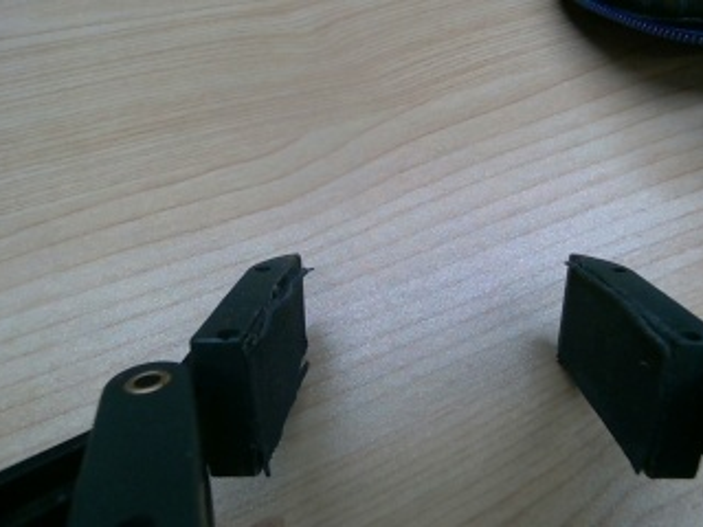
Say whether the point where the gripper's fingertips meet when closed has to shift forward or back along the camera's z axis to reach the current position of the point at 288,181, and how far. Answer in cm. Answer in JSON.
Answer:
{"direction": "forward", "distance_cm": 2.2}

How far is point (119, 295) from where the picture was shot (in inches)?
4.70

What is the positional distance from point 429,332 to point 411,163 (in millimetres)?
51

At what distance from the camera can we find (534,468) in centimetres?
9.3

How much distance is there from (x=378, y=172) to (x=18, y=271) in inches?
3.75

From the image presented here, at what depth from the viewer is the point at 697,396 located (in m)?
0.062

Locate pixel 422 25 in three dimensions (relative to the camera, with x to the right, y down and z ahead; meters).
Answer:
(0.025, -0.084, 0.167)

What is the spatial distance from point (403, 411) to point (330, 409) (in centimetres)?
1.5

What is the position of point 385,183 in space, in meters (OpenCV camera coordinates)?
(0.010, -0.022, 0.132)

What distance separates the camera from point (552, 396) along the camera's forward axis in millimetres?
100

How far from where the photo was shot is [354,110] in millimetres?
147

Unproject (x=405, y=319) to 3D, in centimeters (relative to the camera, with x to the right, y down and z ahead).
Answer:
(1.3, 1.3, 11.1)

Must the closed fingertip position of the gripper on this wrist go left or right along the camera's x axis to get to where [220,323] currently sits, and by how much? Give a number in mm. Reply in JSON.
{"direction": "left", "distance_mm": 37}

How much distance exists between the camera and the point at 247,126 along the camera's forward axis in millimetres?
146

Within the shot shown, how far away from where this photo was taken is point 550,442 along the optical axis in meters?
0.095

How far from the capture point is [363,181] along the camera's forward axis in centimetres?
13.3

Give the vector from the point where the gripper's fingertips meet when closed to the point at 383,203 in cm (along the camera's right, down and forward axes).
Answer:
(-0.9, -2.4, 1.6)

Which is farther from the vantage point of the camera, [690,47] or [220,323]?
[690,47]

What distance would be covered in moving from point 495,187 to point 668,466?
0.267 ft

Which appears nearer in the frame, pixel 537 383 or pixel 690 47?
pixel 537 383

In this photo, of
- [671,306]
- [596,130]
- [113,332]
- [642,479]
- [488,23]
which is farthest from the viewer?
[488,23]

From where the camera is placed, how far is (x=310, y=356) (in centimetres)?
10.8

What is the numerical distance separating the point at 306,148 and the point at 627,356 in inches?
3.99

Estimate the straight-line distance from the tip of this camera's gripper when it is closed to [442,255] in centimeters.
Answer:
1.3

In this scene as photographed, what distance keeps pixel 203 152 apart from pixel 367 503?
10.4cm

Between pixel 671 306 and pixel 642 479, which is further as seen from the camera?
pixel 642 479

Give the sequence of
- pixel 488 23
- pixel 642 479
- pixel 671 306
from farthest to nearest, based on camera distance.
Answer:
pixel 488 23
pixel 642 479
pixel 671 306
